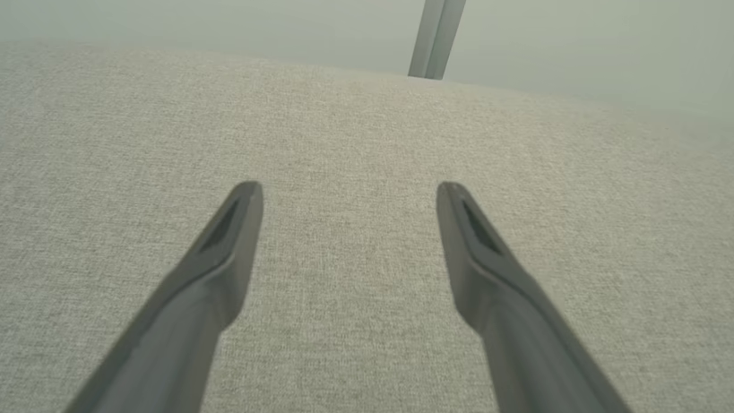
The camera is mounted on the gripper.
Pick the farther one: the spot at column 385, row 349 or the spot at column 447, row 129. Use a full sentence.
Comparing how far the spot at column 385, row 349 and the spot at column 447, row 129 are from the camera, the farther is the spot at column 447, row 129.

Pick the farther one: the spot at column 530, row 118 or the spot at column 51, row 285. Use a full sentence.
Comparing how far the spot at column 530, row 118 and the spot at column 51, row 285 are from the camera, the farther is the spot at column 530, row 118.

Pick the farther one: the spot at column 328, row 304 or the spot at column 306, row 96. Use a full sentence.
Comparing how far the spot at column 328, row 304 and the spot at column 306, row 96 are from the camera, the farther is the spot at column 306, row 96.

Camera-to-spot at column 386, row 319 range? Use a full sentence.
From the viewpoint of this photo, the spot at column 386, row 319 is 214 mm away.

Based on this photo, what's the distance between the spot at column 385, row 349 and the spot at column 386, row 319? Use a full sentence.
The real-world distance between the spot at column 385, row 349 and the spot at column 386, row 319 is approximately 16 mm.

